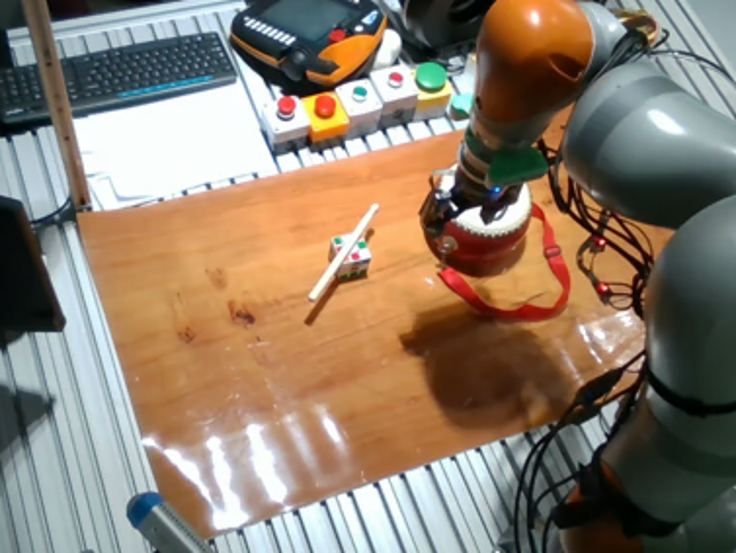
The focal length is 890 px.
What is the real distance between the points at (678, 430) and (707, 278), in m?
0.199
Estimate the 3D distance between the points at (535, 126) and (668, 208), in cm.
26.1
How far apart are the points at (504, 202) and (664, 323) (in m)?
0.585
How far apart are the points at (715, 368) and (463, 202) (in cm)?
56.5
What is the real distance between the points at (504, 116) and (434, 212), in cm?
22.7
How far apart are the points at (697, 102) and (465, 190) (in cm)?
41.2
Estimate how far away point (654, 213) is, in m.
0.853
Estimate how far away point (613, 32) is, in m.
0.998
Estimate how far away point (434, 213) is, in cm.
125.2
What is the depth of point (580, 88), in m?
1.004
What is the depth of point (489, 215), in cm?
133.8
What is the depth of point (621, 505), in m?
0.922
